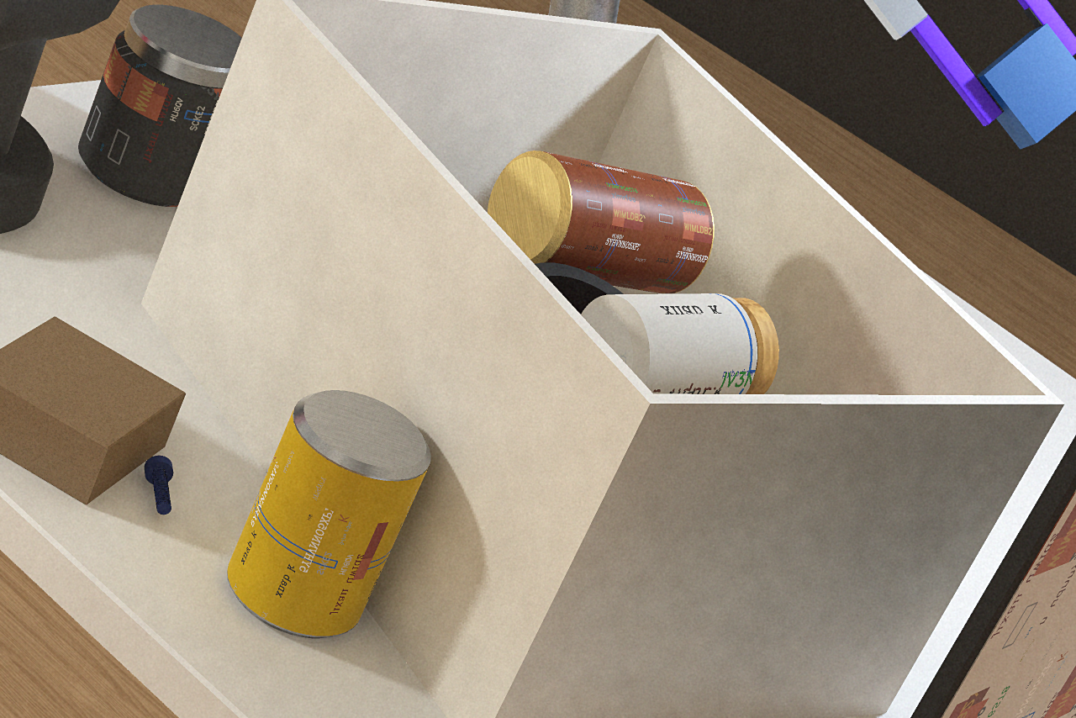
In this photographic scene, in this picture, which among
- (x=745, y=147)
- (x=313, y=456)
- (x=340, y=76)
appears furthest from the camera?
(x=745, y=147)

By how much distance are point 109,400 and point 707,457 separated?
1.091 feet

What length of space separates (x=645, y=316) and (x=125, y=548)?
0.293 metres

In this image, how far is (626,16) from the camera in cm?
470.3

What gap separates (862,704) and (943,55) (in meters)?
0.418

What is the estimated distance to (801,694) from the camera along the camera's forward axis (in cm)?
146.6

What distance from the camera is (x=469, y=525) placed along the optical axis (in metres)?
1.343

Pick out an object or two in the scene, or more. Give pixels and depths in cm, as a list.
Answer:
- box (80, 409): 139.1 cm
- bolt (160, 481): 141.4 cm

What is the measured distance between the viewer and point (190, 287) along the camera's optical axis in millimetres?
1547

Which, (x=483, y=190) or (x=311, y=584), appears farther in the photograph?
(x=483, y=190)

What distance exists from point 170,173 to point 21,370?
12.29 inches

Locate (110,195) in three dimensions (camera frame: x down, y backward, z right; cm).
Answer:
(-10.4, -168.9, -27.1)

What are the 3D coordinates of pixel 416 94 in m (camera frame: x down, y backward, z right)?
(-0.158, -1.595, -0.073)

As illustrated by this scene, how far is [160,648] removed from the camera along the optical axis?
1.316 metres

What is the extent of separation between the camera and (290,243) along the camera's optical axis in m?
1.468

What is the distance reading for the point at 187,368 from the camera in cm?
154.6

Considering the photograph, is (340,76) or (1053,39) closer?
(340,76)

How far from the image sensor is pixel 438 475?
136.3 centimetres
